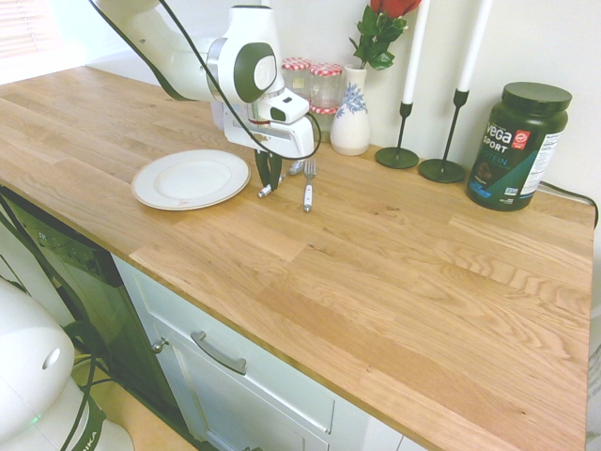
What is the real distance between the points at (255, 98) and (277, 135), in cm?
13.2
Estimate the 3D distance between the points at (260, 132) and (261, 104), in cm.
7.4
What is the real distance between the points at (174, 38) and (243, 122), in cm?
20.6
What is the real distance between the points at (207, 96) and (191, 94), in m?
0.028
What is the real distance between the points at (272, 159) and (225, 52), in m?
0.250
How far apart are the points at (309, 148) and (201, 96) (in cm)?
21.3
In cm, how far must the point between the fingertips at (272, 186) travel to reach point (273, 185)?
2.0
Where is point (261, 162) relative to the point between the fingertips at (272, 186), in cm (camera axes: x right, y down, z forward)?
-2.0, -4.6, -4.0
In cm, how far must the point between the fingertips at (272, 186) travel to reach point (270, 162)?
7.1
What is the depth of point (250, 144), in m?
0.740
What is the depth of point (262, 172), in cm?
77.8
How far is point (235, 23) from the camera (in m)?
0.550
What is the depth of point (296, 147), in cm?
67.6
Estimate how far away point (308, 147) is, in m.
0.681
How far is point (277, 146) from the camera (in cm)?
70.1
